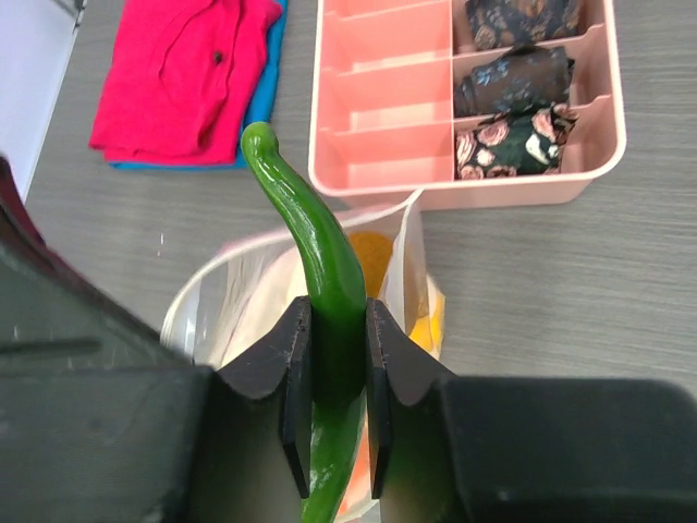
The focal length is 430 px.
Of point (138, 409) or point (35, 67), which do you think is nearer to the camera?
point (138, 409)

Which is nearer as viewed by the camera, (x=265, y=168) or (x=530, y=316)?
(x=265, y=168)

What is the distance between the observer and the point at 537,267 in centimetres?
36.8

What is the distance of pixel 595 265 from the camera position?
35.5 cm

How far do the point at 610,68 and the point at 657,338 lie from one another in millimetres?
208

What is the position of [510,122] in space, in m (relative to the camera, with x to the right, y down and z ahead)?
(0.118, -0.102, 0.313)

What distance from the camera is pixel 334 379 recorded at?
126 mm

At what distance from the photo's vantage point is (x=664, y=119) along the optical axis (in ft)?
1.188

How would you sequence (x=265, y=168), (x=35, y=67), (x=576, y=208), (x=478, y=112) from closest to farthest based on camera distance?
(x=265, y=168), (x=478, y=112), (x=576, y=208), (x=35, y=67)

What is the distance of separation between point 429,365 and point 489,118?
294 mm

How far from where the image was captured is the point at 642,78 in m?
0.375

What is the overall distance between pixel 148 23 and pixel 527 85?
1.507ft

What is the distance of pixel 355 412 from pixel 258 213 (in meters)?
0.359

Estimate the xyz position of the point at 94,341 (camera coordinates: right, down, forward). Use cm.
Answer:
(-9.2, 2.9, 15.2)

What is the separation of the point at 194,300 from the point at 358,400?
81 millimetres

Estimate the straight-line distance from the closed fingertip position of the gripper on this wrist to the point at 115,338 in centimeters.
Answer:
8.3

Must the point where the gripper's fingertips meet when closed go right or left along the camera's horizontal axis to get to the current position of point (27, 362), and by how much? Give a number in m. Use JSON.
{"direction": "left", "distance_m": 0.109}

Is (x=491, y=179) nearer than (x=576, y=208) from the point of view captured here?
Yes

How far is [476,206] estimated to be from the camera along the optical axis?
37.9 centimetres

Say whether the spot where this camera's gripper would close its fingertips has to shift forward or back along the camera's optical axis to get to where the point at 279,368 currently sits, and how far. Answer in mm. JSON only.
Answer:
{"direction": "back", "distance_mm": 63}

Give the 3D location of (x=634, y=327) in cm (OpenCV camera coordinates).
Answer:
(22.7, 5.3, 33.7)

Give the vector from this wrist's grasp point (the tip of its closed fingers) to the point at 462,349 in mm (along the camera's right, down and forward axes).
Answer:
(101, 59, 223)

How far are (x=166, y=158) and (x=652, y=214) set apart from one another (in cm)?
48.6

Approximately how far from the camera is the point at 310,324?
0.129 m

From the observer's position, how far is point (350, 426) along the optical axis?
12.9cm

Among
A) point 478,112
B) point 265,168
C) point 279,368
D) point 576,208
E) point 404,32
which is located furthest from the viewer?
point 404,32

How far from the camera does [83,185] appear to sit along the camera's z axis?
0.546 metres
